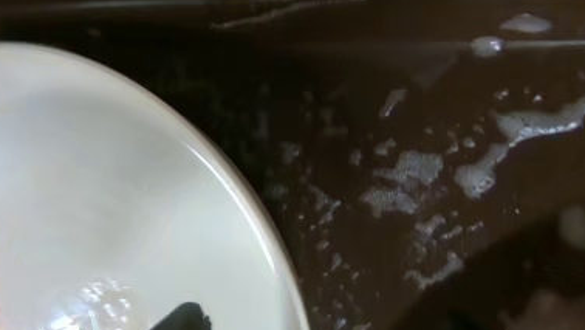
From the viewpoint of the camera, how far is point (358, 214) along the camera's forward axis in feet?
0.465

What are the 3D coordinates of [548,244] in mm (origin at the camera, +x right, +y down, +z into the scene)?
(66, 20, 126)

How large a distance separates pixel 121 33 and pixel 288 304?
9.7 centimetres

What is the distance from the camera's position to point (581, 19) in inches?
4.42

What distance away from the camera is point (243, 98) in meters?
0.147

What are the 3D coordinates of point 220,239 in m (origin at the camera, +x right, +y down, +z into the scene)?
(-0.022, 0.023, 0.156)

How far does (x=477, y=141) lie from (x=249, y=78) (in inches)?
2.57

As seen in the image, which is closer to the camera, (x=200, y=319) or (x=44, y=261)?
(x=200, y=319)

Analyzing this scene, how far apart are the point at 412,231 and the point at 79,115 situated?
0.107m

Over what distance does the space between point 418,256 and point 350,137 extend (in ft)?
0.124

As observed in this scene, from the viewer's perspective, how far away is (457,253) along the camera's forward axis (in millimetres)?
134

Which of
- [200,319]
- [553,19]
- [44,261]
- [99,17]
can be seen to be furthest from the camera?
[44,261]

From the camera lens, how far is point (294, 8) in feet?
0.447

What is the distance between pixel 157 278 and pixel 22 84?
7.4 cm

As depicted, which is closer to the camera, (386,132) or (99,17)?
(386,132)

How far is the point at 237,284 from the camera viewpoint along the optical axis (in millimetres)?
157

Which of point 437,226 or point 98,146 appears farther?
point 98,146

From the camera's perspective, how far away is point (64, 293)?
18.0 cm

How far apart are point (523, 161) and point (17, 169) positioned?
0.161 m

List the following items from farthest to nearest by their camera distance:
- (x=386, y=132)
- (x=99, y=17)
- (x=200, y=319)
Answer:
(x=99, y=17), (x=386, y=132), (x=200, y=319)

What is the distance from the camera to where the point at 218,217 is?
154 mm

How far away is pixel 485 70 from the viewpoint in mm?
124

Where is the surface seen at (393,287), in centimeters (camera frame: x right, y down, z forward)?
(2.9, 3.4, 14.2)
